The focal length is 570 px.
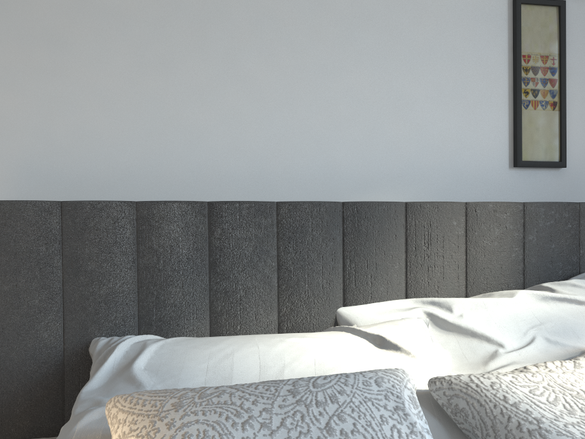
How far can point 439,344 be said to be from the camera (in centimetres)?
134

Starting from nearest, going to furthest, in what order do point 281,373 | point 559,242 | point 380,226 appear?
point 281,373 < point 380,226 < point 559,242

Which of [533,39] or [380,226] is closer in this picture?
[380,226]

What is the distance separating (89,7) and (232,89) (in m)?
0.42

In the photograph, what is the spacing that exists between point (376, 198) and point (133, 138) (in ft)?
2.26

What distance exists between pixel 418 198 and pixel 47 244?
99 cm

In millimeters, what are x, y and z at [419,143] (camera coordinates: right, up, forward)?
(368, 219, 1641)

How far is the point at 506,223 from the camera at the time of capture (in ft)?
4.95

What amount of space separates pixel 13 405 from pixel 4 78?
0.80 m

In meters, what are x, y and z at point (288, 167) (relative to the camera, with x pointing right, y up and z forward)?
(-0.01, 0.14, 1.57)

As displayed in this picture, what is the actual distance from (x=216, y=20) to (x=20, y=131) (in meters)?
0.59

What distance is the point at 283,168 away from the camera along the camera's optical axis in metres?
1.57

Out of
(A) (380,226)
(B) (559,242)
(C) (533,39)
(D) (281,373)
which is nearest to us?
(D) (281,373)

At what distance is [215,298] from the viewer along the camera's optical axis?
137 cm

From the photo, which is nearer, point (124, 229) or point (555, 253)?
point (124, 229)

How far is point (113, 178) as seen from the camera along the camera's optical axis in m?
1.48

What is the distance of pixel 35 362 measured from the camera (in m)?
1.29

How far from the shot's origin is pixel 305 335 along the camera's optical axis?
124 centimetres

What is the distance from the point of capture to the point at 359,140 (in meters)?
1.61

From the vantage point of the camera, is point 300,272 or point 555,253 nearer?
point 300,272

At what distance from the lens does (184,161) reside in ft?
4.98

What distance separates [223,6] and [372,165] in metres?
0.60

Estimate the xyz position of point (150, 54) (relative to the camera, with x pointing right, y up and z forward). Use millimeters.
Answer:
(-376, 436, 1500)
